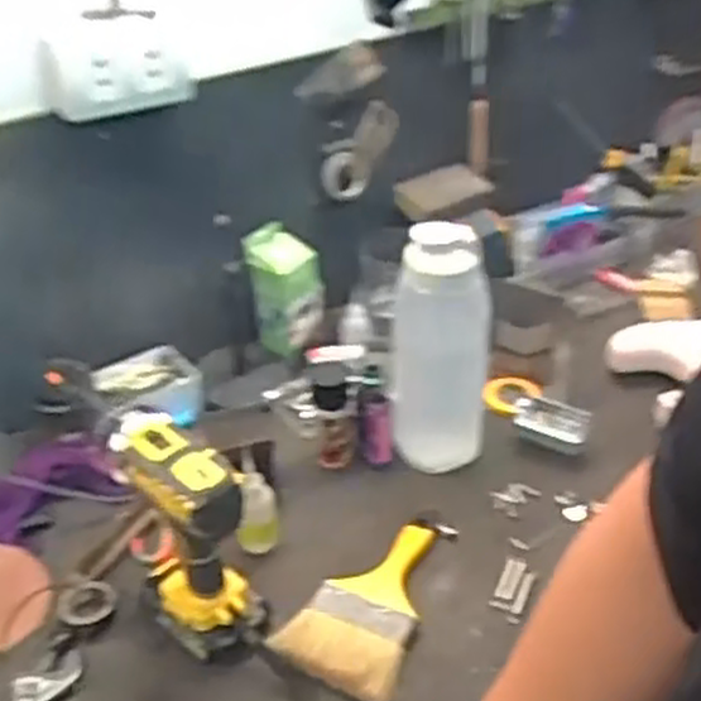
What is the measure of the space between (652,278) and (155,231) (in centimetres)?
65.9

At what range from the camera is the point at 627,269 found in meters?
1.32

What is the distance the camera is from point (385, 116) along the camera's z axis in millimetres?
1157

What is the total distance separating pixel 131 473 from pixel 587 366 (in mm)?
597

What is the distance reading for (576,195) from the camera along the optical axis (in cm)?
141.1

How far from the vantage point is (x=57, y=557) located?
38.02 inches

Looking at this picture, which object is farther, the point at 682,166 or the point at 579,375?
the point at 682,166

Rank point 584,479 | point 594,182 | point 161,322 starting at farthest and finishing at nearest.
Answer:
1. point 594,182
2. point 161,322
3. point 584,479

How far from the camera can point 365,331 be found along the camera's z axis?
122.3cm

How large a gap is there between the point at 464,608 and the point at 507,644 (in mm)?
55

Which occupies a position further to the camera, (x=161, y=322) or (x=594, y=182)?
(x=594, y=182)

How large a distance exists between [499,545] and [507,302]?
0.32 metres

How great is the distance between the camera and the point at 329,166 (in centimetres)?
117.1

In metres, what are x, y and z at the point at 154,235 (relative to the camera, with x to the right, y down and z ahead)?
(-0.212, -0.123, 1.107)

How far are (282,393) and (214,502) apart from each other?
1.331 ft

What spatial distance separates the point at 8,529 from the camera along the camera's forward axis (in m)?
0.95

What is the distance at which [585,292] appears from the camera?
1319 millimetres

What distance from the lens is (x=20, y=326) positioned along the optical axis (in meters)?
1.11

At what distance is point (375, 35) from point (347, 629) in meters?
0.66

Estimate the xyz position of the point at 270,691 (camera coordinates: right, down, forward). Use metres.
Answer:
(-0.069, 0.294, 0.818)

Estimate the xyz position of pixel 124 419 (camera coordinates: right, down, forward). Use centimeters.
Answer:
(-18.1, 5.7, 79.7)

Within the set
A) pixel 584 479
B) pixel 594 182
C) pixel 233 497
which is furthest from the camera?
pixel 594 182

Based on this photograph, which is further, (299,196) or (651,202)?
(651,202)
